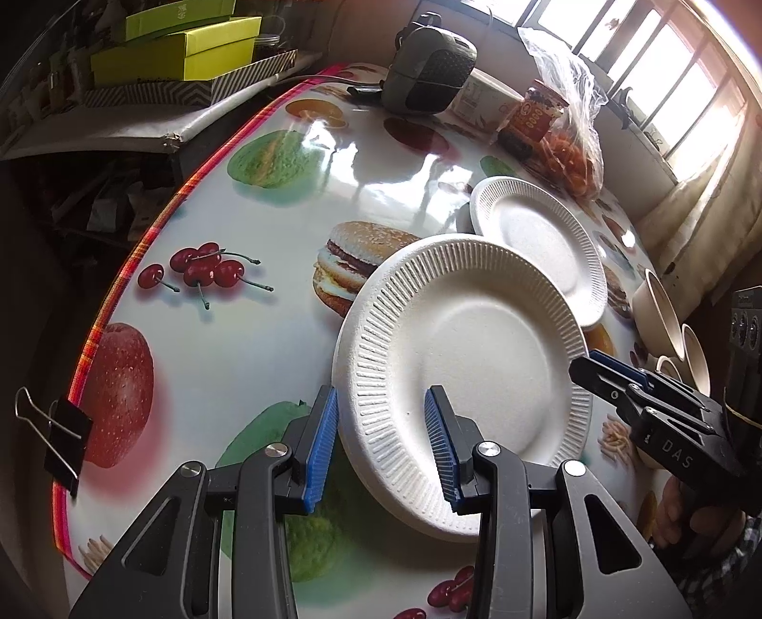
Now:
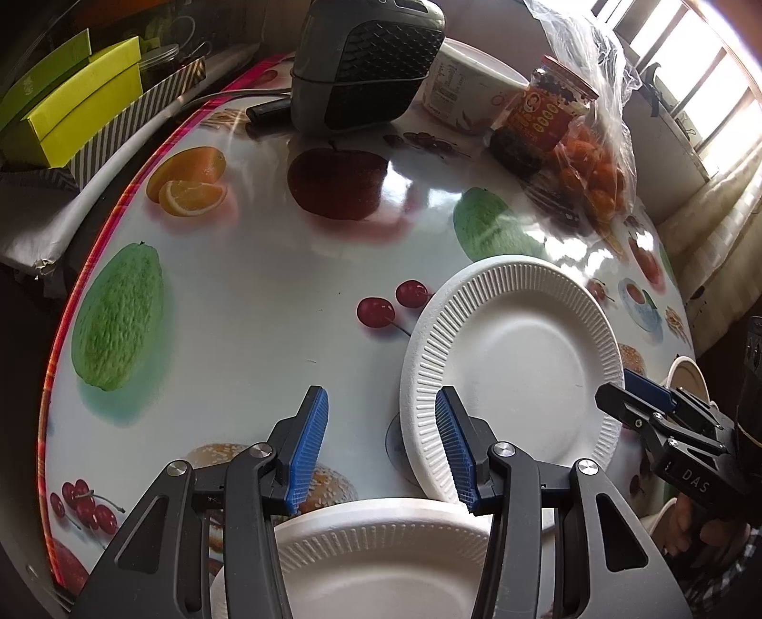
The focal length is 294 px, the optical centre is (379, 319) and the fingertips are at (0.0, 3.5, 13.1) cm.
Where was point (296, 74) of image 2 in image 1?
[394, 69]
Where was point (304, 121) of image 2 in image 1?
[389, 101]
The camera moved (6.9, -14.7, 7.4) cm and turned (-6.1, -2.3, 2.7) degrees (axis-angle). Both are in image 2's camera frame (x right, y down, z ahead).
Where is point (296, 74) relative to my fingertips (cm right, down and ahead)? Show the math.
Same point in image 1: (394, 69)
Lens distortion: too large to triangulate
Depth ≈ 14.0 cm
Right of the camera ≈ -5.5 cm
Down from the camera ≈ -16.5 cm
Offset = (right, down, depth) − fingertips = (-5.5, -16.5, 14.0) − (0.0, 3.5, 13.1) = (-5.5, -20.0, 0.9) cm
Would closing now pinch that exact spot? no
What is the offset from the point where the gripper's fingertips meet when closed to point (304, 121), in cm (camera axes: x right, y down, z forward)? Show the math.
Same point in image 1: (389, 101)
Lens distortion: too large to triangulate
Depth ≈ 17.8 cm
Right of the camera ≈ -5.6 cm
Down from the camera ≈ -14.8 cm
Offset = (right, down, depth) − fingertips = (-5.6, -14.8, 17.8) − (0.0, 3.5, 13.1) = (-5.6, -18.3, 4.7) cm
Would closing now pinch that exact spot? no
